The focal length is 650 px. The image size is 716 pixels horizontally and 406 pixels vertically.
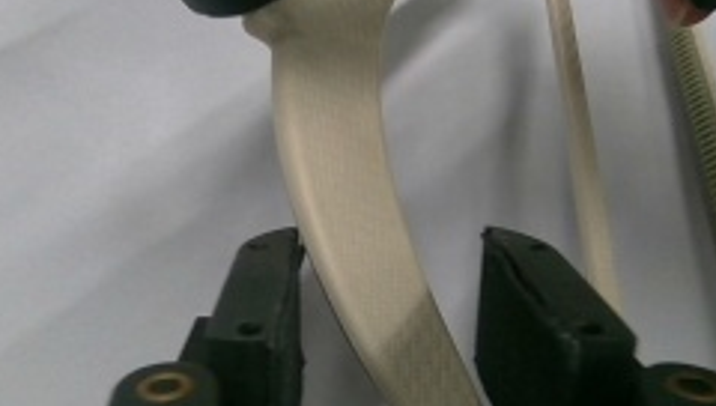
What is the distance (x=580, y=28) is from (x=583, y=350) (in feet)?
0.457

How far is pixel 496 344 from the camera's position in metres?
0.090

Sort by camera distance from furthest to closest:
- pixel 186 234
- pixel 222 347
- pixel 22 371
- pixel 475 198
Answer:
1. pixel 475 198
2. pixel 186 234
3. pixel 22 371
4. pixel 222 347

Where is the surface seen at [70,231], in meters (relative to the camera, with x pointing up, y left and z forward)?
(-0.005, 0.051, 0.113)

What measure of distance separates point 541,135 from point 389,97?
0.038 m

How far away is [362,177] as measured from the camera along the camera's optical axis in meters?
0.087

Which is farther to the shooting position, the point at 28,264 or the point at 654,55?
the point at 654,55

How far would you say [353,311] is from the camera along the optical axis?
3.14 inches

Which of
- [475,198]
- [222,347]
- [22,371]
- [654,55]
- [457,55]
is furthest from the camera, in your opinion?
[654,55]

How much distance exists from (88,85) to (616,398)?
0.112 metres

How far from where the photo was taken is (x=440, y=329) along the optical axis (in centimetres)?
8.6

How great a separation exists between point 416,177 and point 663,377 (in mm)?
79

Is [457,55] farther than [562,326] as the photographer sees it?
Yes

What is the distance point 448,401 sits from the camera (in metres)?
0.084

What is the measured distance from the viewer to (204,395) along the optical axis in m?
0.062

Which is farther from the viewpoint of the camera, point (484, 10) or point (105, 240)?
point (484, 10)

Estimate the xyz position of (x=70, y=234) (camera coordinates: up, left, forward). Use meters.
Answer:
(-0.006, 0.051, 0.112)

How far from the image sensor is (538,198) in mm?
148

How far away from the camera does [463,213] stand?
14.0 centimetres

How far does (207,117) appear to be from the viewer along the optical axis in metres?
0.134

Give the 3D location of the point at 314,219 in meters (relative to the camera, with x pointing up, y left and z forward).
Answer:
(-0.002, 0.006, 0.081)

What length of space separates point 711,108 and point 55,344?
0.168m
